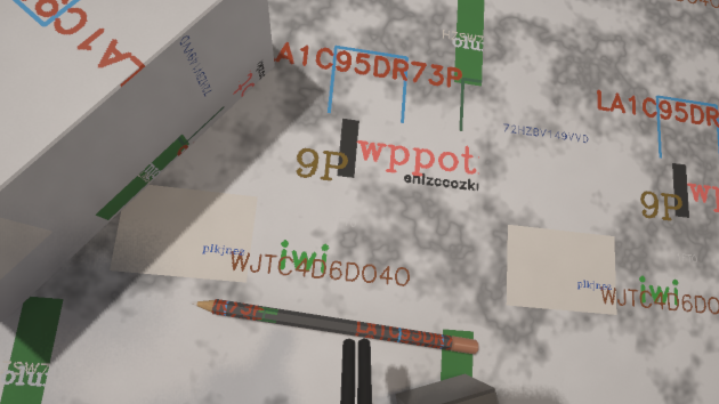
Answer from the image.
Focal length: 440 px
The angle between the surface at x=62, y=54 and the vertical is 90°.
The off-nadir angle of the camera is 14°.
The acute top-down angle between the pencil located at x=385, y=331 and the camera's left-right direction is 9°.
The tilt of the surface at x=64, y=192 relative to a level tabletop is 90°.
